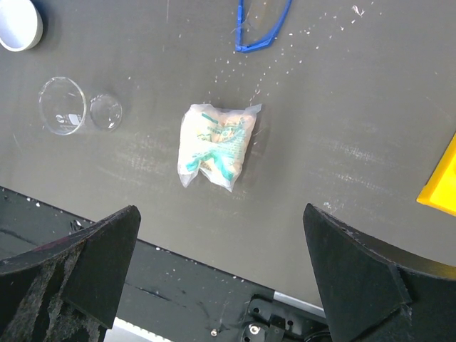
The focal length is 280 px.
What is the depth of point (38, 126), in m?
0.37
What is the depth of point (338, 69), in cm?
28.3
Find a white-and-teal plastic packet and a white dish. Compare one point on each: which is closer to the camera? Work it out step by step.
White-and-teal plastic packet: at (216, 135), depth ≈ 29.5 cm
White dish: at (21, 23), depth ≈ 33.7 cm
Depths: 29.5 < 33.7
Answer: white-and-teal plastic packet
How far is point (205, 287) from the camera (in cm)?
34.2
